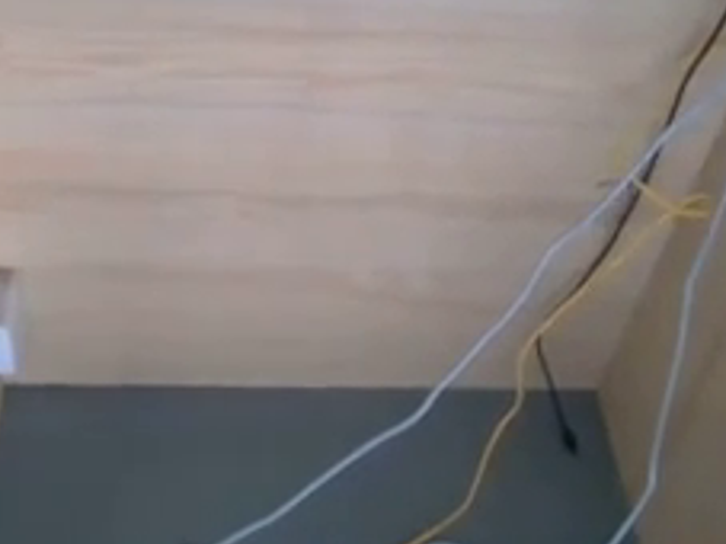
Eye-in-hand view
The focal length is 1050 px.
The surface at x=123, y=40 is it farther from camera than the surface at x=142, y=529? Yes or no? no
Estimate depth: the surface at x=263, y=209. Its depth is about 1.084 metres.
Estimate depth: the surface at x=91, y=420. Roughly 1.229 metres.
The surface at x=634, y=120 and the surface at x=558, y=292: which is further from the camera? The surface at x=558, y=292, it's more distant.
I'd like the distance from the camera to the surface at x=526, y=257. Roughly 1.179 metres.
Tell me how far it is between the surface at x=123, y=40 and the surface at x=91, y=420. My estimate is 0.490 metres.
